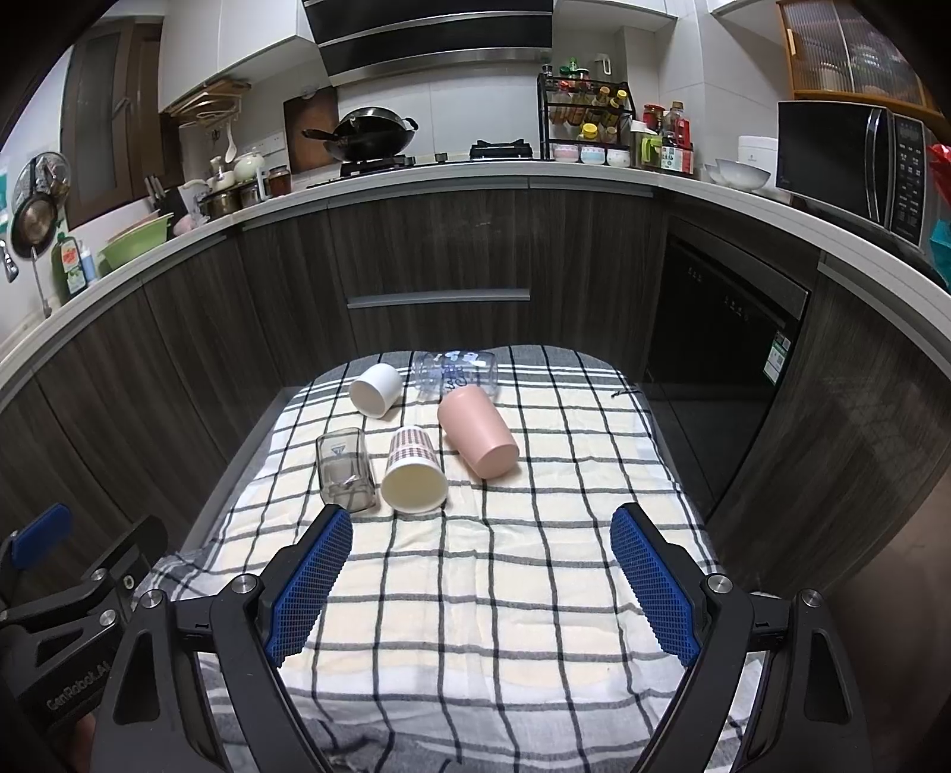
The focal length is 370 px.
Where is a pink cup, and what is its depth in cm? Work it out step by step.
Position in the image: (470, 420)
Opposite edges: (450, 391), (505, 473)
Apparent size = sqrt((505 - 450)**2 + (473 - 391)**2) = 99 px
Real size ~ 12.5 cm
Depth = focal length * real size / apparent size = 370 * 12.5 / 99 = 46.7 cm
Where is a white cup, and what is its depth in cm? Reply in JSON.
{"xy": [374, 390], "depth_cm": 51.2}
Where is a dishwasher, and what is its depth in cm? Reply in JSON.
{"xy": [728, 317], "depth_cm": 61.7}
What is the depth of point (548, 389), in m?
0.58
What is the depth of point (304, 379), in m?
1.32
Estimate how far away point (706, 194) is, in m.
0.57
